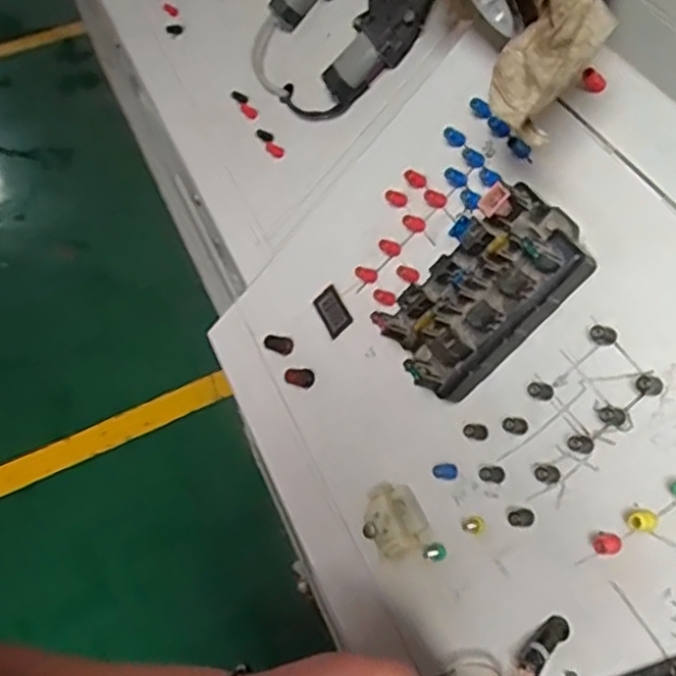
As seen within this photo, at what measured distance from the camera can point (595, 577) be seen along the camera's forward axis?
46.2cm

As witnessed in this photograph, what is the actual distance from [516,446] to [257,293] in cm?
32.0

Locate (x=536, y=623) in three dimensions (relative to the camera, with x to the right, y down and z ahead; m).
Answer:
(0.137, 0.196, 0.480)

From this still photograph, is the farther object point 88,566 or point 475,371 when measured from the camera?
point 88,566

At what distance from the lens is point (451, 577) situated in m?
0.533

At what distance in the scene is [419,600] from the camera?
545 mm

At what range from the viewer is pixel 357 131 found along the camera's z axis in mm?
729

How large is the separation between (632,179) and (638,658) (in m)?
0.326

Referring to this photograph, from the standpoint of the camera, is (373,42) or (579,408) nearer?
(579,408)

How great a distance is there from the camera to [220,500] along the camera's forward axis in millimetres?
1771

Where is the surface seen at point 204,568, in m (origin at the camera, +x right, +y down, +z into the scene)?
(-0.319, 0.554, 1.733)

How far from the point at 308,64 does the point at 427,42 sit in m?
0.135

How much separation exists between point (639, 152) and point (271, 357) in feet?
1.206

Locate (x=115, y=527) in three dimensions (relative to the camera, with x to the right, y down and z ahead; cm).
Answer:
(-54.1, 46.2, 176.8)

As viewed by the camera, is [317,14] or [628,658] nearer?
[628,658]

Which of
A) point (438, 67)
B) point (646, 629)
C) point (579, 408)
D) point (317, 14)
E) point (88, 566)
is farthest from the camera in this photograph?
point (88, 566)

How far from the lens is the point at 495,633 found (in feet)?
1.639

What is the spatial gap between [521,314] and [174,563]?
4.810ft

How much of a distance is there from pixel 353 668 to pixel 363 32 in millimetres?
581

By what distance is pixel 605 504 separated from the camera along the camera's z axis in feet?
1.523

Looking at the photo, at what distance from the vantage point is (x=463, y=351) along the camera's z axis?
0.512m

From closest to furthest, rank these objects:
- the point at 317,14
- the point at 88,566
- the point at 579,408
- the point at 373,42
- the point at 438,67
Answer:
the point at 579,408, the point at 438,67, the point at 373,42, the point at 317,14, the point at 88,566

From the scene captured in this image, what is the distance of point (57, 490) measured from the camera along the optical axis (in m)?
1.769
